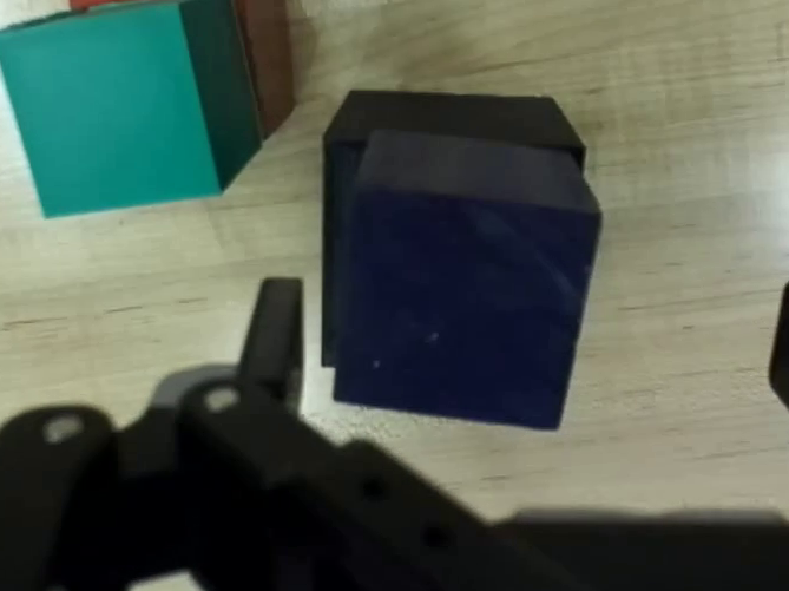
Quick check: width of the dark blue block located at column 466, row 312?
[A] 1.9 in
[B] 0.8 in
[C] 1.2 in
[D] 0.5 in

[A] 1.9 in

From the camera, how far is the dark blue block located at column 466, row 312?
[A] 6.8 in
[B] 27.3 in
[C] 13.6 in
[D] 3.4 in

[A] 6.8 in

